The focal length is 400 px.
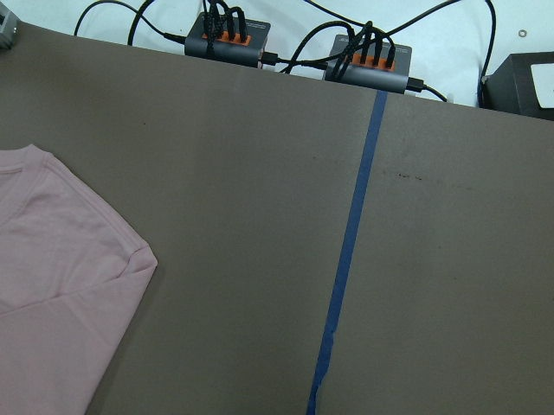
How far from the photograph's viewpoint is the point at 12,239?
14.61 inches

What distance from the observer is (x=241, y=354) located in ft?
1.11

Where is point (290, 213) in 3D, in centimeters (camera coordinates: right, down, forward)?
(1.1, 0.7, 35.9)

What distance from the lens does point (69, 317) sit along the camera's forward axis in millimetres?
352

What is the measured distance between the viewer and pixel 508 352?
324 mm

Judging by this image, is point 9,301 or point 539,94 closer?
point 9,301

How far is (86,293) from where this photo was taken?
1.164 ft

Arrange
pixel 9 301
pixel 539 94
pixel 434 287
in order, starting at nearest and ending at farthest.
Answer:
1. pixel 434 287
2. pixel 9 301
3. pixel 539 94

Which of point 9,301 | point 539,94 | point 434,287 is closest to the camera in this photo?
point 434,287

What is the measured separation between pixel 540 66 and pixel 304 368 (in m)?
0.38

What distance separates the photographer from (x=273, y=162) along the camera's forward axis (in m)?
0.37

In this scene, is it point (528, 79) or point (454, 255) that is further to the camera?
point (528, 79)

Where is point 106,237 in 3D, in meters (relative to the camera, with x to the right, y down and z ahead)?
(-0.156, 0.028, 0.365)

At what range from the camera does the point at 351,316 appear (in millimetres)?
338

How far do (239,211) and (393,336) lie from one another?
0.17 metres

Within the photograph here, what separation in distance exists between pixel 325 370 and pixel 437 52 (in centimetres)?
39.1

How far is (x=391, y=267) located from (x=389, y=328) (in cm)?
5.0

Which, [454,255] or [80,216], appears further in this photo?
[80,216]

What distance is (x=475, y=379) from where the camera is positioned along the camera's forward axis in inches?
12.65

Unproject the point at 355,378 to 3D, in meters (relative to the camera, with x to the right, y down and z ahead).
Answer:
(0.063, 0.141, 0.327)

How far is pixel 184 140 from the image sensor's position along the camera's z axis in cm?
38.0

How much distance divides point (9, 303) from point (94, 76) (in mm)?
230

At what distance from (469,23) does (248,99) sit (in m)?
0.31
